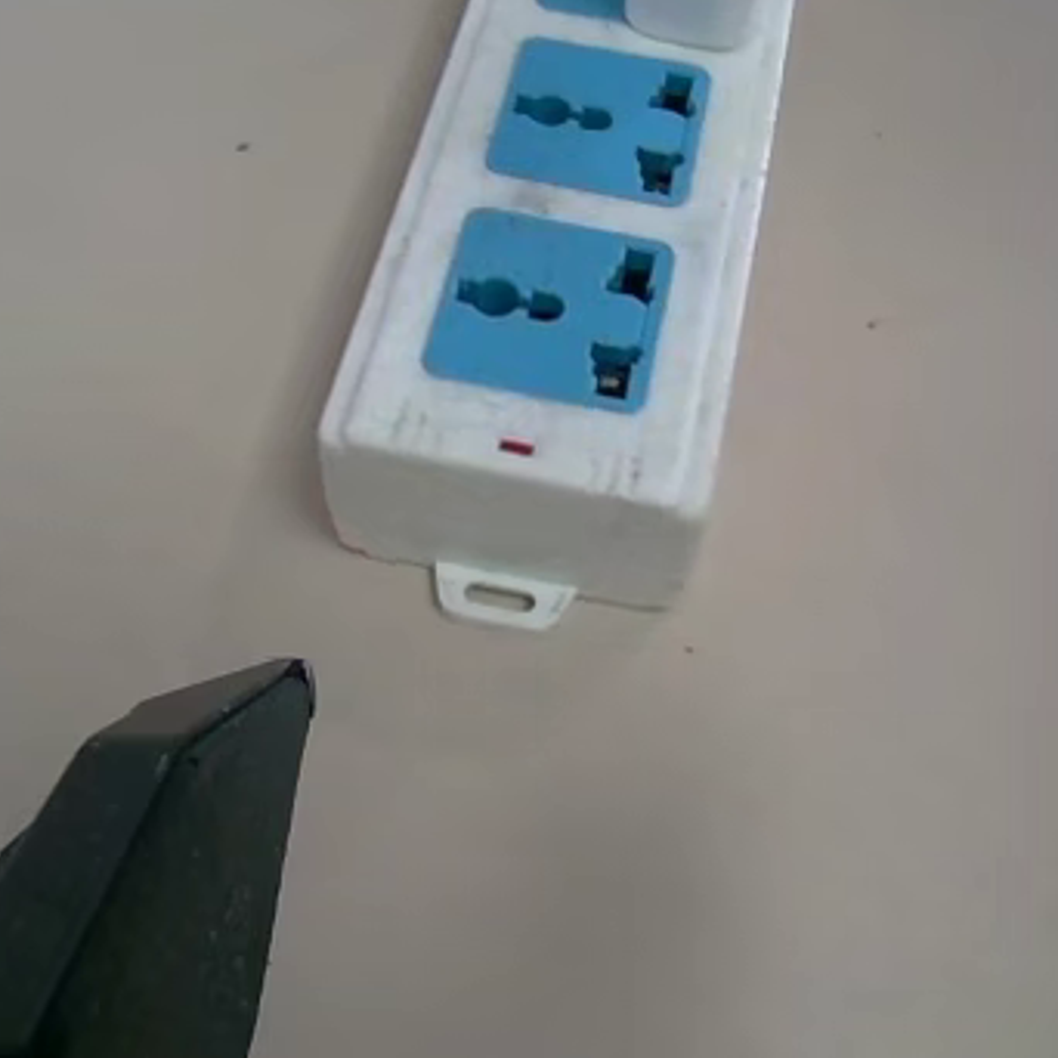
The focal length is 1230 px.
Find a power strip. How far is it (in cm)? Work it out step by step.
Pixel: (521, 431)
Edges: (399, 203), (749, 262)
Size in pixels = sqrt((749 - 399)^2 + (262 - 203)^2) = 355 px
True size ≈ 5.7 cm
Depth = focal length * true size / size in pixels = 1230 * 5.7 / 355 = 19.7 cm
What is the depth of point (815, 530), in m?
0.205
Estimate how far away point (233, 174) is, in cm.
22.5
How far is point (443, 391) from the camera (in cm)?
18.1
